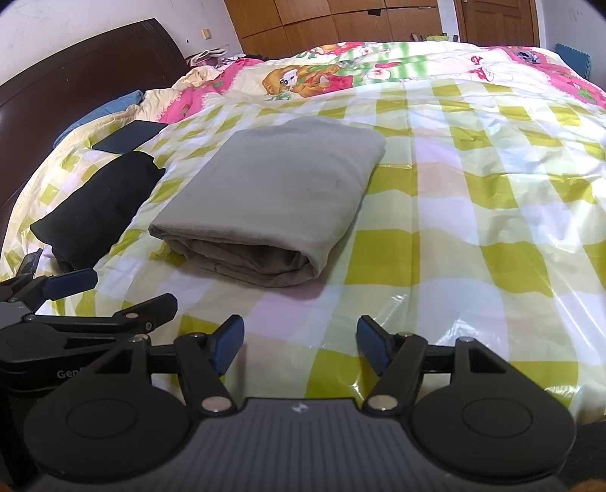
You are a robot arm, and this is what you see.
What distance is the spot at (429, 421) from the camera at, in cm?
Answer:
4.7
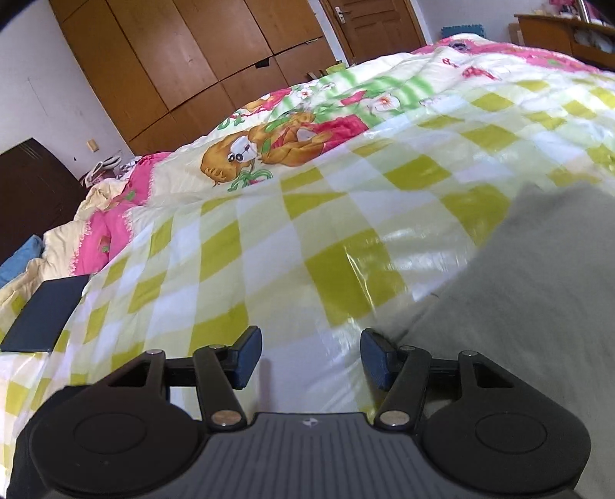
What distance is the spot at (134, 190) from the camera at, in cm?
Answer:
79.1
